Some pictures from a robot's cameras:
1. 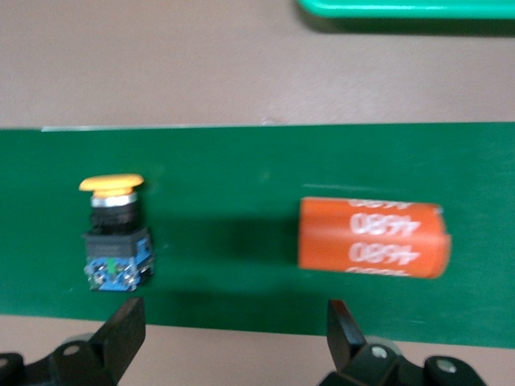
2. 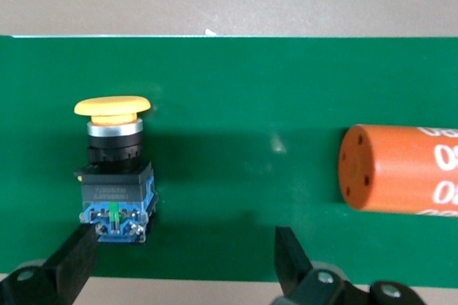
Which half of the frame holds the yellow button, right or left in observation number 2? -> Left.
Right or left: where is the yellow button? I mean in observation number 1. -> Left.
